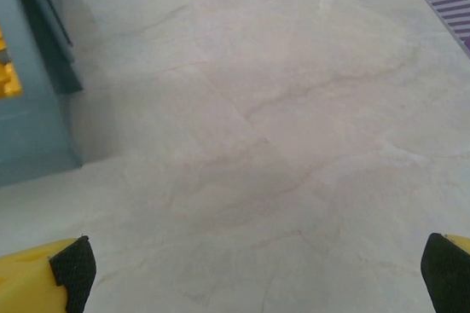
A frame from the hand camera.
I need the distance between the fingertips and the grey bin @ (28, 140). In cm, please.
I'd put it at 12.6 cm.

